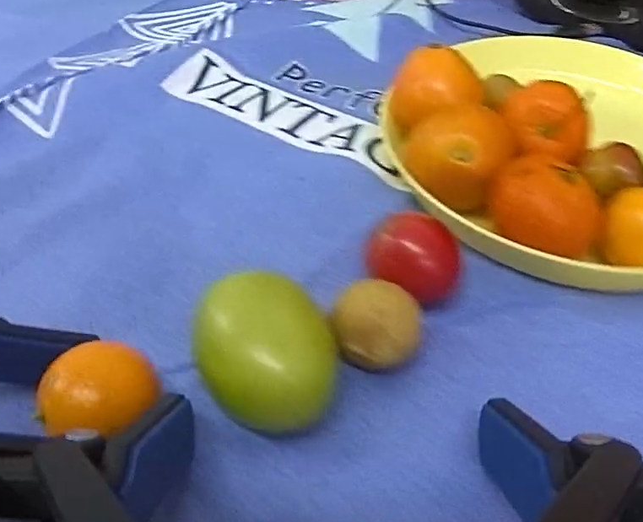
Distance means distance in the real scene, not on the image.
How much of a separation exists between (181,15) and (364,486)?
1.087ft

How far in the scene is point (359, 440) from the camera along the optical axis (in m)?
0.15

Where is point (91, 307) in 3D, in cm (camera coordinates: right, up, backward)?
(-7.3, -1.5, -19.0)

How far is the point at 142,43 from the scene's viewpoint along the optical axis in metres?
0.35

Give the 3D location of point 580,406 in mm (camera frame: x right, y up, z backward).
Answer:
(71, -40, -159)

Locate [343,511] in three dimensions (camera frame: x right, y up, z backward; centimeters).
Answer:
(0.5, -5.9, -13.9)

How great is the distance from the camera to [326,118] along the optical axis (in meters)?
0.28

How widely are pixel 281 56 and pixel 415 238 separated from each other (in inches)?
7.21

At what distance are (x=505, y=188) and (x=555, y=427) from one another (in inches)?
3.15

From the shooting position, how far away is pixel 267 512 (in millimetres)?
139

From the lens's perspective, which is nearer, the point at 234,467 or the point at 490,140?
the point at 234,467

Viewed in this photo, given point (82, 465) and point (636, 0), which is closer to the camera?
point (82, 465)

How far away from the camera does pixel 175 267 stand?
205mm

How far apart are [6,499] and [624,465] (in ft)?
0.30

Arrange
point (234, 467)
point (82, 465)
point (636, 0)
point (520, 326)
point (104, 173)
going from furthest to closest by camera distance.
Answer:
1. point (636, 0)
2. point (104, 173)
3. point (520, 326)
4. point (234, 467)
5. point (82, 465)

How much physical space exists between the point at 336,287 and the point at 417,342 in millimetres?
38

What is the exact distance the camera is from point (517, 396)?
0.16 meters

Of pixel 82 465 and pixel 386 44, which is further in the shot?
pixel 386 44

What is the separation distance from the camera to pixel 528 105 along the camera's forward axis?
0.22 meters

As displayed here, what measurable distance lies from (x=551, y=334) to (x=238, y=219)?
115mm

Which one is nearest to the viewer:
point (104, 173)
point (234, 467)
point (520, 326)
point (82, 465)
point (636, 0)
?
point (82, 465)

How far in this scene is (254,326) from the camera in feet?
0.47

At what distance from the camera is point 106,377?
12.7 cm
